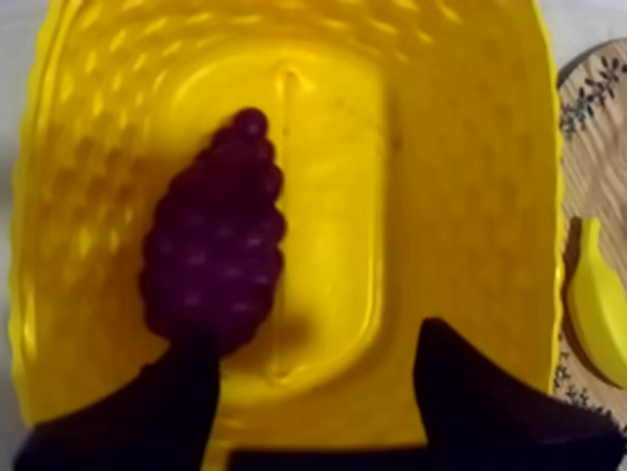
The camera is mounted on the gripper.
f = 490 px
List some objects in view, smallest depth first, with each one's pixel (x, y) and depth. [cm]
- purple grape bunch: [213, 257], 20.4 cm
- yellow plastic basket: [417, 142], 25.1 cm

